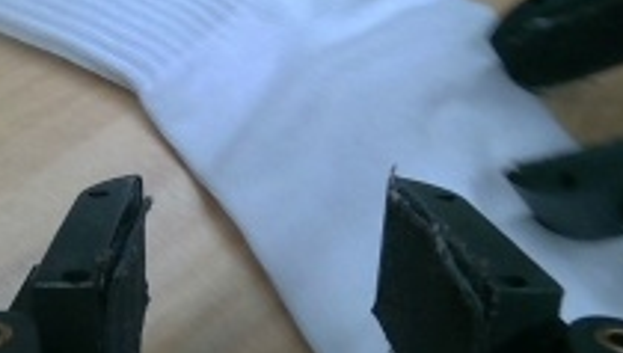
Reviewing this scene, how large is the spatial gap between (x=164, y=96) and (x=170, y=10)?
0.024m

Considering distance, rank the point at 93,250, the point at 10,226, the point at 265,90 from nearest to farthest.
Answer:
the point at 93,250, the point at 10,226, the point at 265,90

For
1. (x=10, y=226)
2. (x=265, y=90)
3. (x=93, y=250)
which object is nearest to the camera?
(x=93, y=250)

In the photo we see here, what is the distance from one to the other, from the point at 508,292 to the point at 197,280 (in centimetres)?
6.9

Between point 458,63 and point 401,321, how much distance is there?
8.5cm

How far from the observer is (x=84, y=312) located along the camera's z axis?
0.068 meters

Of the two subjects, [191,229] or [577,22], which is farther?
[577,22]

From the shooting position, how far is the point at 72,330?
0.068 meters

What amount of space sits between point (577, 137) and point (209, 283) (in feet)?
0.301

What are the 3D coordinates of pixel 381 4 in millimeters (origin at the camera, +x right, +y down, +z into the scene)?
(16, -42, 164)

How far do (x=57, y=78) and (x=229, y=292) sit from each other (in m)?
0.063

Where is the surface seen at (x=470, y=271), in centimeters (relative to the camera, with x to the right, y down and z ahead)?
(1.7, 1.1, 7.7)

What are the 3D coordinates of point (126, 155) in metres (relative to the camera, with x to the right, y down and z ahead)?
(-0.040, -0.005, 0.135)

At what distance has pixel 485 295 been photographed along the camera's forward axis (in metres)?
0.073

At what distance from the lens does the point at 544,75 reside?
0.159 metres

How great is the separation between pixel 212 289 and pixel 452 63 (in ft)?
0.258

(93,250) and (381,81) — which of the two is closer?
(93,250)

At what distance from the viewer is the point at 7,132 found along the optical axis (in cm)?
13.2

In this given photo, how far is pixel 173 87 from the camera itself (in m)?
0.140

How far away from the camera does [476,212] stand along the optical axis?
3.50 inches

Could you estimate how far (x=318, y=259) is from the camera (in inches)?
5.14

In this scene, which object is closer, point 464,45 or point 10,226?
point 10,226

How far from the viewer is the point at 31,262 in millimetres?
120
